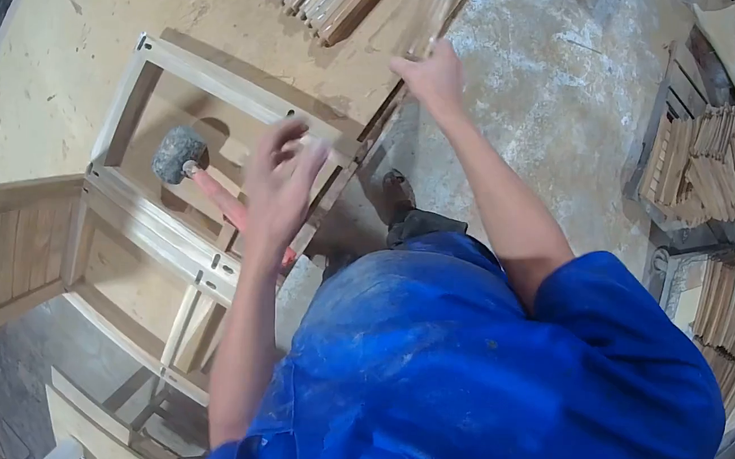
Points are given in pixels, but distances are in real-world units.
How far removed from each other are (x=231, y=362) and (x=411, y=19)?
55.0 centimetres

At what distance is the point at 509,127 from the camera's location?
1303 millimetres

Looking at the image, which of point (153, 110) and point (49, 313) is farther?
point (49, 313)

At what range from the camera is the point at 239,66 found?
0.51 meters

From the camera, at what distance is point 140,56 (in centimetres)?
45.5

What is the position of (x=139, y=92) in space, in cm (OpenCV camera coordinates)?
(-41.7, -25.1, 50.1)

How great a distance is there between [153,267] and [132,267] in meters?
0.06

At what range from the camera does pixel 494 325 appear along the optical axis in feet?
0.83

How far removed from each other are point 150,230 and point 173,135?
180 mm

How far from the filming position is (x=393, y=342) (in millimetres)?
288

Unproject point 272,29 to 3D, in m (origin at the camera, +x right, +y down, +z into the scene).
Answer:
(-0.155, -0.332, 0.495)

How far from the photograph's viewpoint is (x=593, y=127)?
127.6 centimetres

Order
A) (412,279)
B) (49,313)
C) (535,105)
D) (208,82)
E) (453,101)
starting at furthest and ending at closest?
(49,313)
(535,105)
(208,82)
(453,101)
(412,279)

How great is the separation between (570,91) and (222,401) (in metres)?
1.60

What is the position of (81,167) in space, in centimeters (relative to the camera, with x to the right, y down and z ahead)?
(-60.6, -12.6, 54.5)

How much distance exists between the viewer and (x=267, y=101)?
0.48 metres

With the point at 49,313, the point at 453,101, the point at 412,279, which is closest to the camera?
the point at 412,279

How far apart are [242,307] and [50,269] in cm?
54.6

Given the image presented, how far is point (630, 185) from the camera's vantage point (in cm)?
130.5

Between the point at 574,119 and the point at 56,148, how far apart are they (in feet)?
5.90

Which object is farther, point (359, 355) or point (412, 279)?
point (412, 279)

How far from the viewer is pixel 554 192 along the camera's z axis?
4.452 feet

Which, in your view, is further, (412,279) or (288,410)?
(412,279)
